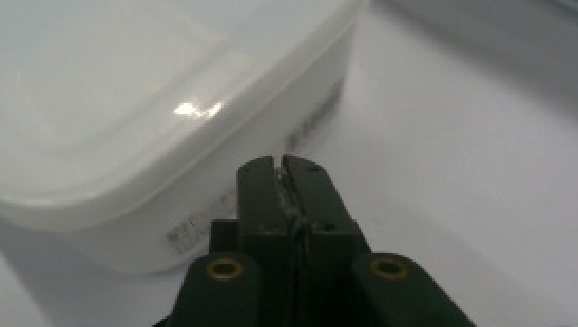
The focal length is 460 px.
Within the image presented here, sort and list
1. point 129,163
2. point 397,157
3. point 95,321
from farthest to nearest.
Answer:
point 397,157
point 95,321
point 129,163

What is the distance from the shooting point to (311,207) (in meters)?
0.085

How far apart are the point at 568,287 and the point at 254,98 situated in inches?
4.20

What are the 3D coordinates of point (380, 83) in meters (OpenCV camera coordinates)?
(0.033, -0.029, 0.173)

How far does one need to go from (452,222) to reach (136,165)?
10.2 cm

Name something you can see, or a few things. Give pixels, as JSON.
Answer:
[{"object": "container", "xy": [110, 51]}]

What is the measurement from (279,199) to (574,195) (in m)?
0.108

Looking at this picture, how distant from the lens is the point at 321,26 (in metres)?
0.102

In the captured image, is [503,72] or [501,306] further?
[503,72]

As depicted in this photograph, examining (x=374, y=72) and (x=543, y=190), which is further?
(x=374, y=72)

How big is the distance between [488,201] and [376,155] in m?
0.037

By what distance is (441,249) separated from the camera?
0.143m

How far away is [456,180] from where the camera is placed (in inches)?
6.06

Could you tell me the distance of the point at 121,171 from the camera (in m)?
0.084

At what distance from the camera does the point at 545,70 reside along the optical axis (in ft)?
0.567

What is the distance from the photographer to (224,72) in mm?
94

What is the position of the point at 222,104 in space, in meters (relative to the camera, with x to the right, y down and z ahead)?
(-0.014, -0.012, 0.092)

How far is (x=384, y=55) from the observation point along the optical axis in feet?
0.590
